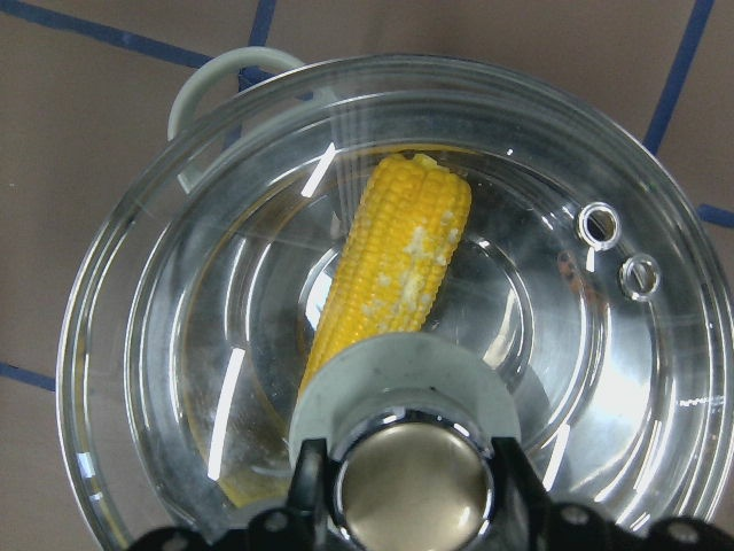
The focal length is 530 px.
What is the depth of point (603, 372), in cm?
24.7
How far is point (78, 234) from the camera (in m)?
0.35
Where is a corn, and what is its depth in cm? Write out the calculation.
Location: (395, 263)
Edge pixels: (337, 267), (434, 301)
Size in pixels = sqrt((434 - 337)**2 + (301 - 267)**2) = 103 px
Actual size ~ 4.9 cm
Distance from the camera = focal length * actual size / size in pixels = 530 * 4.9 / 103 = 25.2 cm
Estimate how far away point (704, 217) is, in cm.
32.0
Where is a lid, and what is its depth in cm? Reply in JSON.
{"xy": [641, 379], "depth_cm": 21.9}
